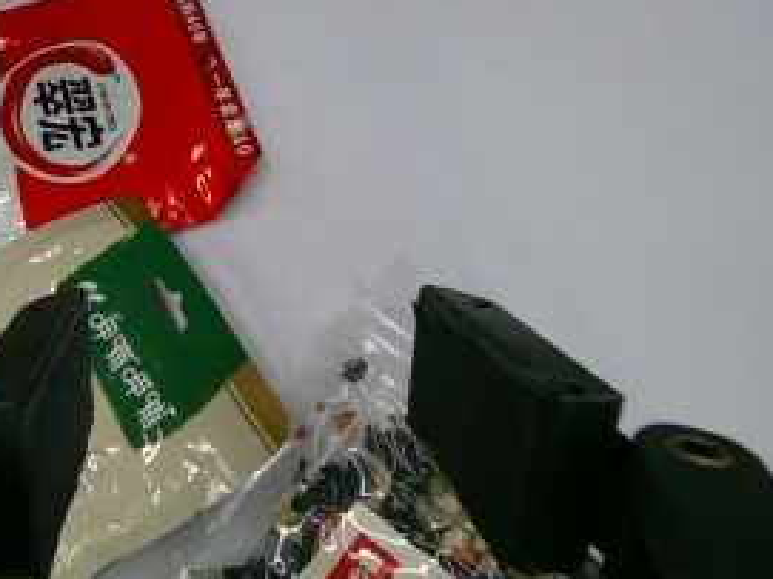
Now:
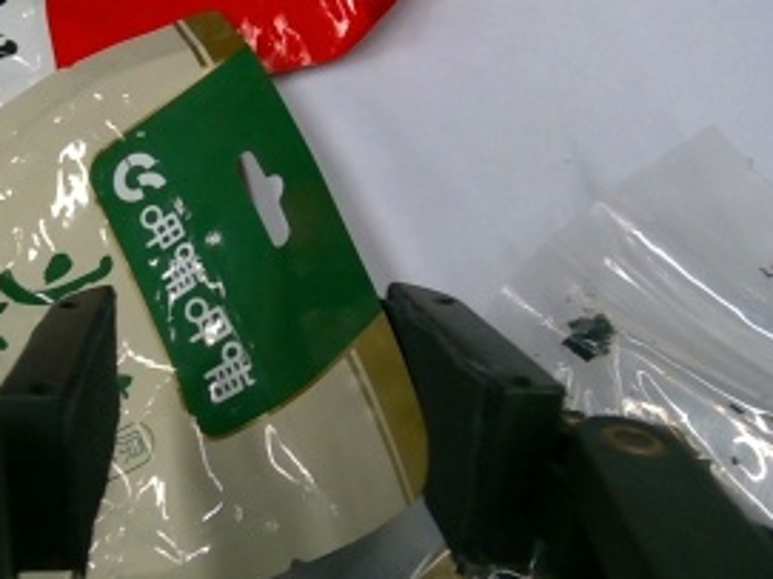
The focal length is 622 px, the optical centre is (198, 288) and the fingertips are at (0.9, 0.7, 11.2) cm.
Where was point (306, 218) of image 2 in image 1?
[197, 315]
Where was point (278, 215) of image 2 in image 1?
[178, 314]
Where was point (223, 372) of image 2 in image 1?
[148, 410]
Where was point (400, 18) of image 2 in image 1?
[244, 197]
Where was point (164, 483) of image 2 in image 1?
[115, 483]
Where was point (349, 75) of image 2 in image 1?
[216, 231]
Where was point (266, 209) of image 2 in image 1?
[171, 311]
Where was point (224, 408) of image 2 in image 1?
[150, 431]
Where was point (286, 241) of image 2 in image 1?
[185, 329]
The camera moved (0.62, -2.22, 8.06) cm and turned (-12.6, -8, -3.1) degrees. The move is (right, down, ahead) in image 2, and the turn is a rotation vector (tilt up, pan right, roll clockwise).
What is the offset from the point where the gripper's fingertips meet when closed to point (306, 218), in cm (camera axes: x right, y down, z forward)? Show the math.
Same point in image 1: (197, 315)
Lens distortion: small
Without the rotation = (197, 315) rotated by (12.6, 8, 3.1) degrees = (288, 179)
Parallax in y = 179 − 218 = -39 px
Pixels from centre = 179 − 288 = -109 px
Depth = (focal length × move down − pixels from centre × move ahead) ÷ parallax = (622 × (-2.22) − (-109) × 8.06) ÷ (-39) = (-1380.84 − (-878.54)) ÷ (-39) = -502.3 ÷ (-39) = 12.9 cm
Right of the camera = (x − centre x) × depth ÷ focal length = (306 − 198) × 12.9 ÷ 622 = 2.2 cm
Down from the camera = (y − centre y) × depth ÷ focal length = (218 − 288) × 12.9 ÷ 622 = -1.5 cm
Offset = (right, down, depth) − fingertips = (2.2, -1.5, 12.9) − (0.9, 0.7, 11.2) = (1.3, -2.2, 1.7) cm
Between the fingers? no
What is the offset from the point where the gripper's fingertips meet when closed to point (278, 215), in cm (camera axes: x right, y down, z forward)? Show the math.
Same point in image 1: (178, 314)
Lens distortion: small
Without the rotation = (178, 314) rotated by (12.6, 8, 3.1) degrees = (268, 177)
Parallax in y = 177 − 215 = -38 px
Pixels from centre = 177 − 288 = -111 px
Depth = (focal length × move down − pixels from centre × move ahead) ÷ parallax = (622 × (-2.22) − (-111) × 8.06) ÷ (-38) = (-1380.84 − (-894.66)) ÷ (-38) = -486.18 ÷ (-38) = 12.8 cm
Right of the camera = (x − centre x) × depth ÷ focal length = (278 − 198) × 12.8 ÷ 622 = 1.6 cm
Down from the camera = (y − centre y) × depth ÷ focal length = (215 − 288) × 12.8 ÷ 622 = -1.5 cm
Offset = (right, down, depth) − fingertips = (1.6, -1.5, 12.8) − (0.9, 0.7, 11.2) = (0.7, -2.2, 1.6) cm
Between the fingers? no
